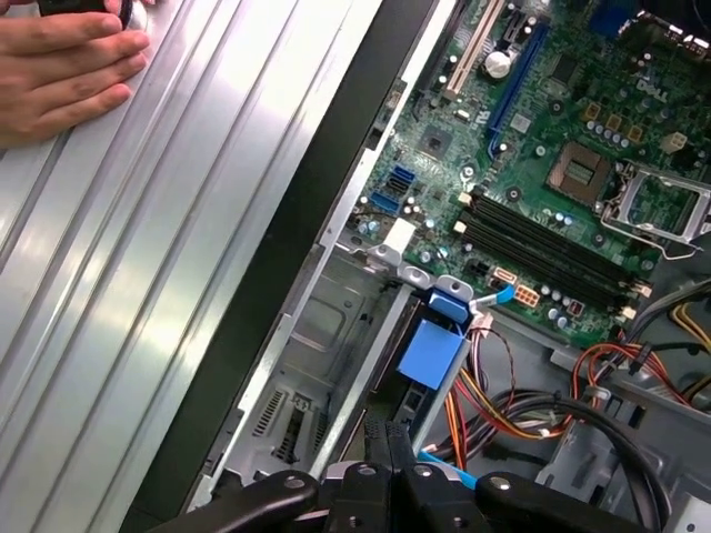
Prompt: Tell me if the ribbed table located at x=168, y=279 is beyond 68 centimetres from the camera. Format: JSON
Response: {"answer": false}

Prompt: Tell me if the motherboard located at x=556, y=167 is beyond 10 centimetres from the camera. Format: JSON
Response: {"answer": true}

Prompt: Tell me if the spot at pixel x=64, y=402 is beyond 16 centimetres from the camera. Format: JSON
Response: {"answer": true}

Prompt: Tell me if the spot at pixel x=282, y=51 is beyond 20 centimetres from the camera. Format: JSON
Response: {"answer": true}

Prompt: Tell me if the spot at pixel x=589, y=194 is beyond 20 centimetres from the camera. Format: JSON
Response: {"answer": true}

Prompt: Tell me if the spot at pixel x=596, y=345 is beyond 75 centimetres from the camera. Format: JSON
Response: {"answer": false}

